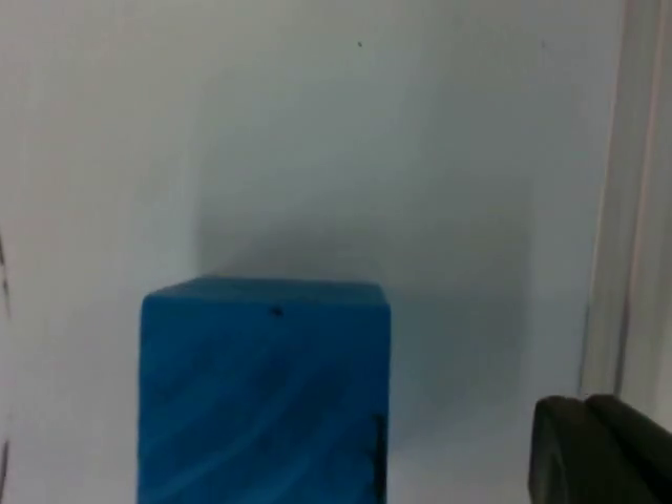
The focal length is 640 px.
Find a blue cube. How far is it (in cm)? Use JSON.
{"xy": [265, 389], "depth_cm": 12.8}
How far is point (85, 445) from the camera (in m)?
0.182
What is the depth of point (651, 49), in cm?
17.5
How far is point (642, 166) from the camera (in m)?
0.176
